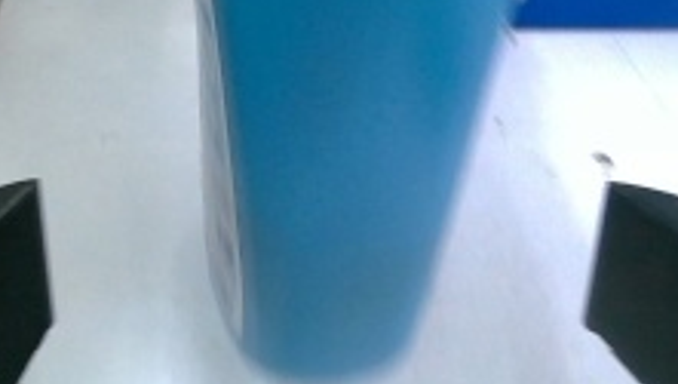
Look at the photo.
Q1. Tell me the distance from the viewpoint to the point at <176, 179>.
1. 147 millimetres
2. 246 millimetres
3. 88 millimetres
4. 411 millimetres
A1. 2

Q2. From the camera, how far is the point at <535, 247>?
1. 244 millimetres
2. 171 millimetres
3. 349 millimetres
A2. 1

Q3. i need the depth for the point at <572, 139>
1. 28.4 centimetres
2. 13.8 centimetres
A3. 1

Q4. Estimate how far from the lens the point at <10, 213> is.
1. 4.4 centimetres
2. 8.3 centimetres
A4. 2

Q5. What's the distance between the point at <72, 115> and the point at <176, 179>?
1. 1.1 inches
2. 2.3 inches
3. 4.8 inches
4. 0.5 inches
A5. 2

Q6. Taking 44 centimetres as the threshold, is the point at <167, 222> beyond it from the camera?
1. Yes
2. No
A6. 2

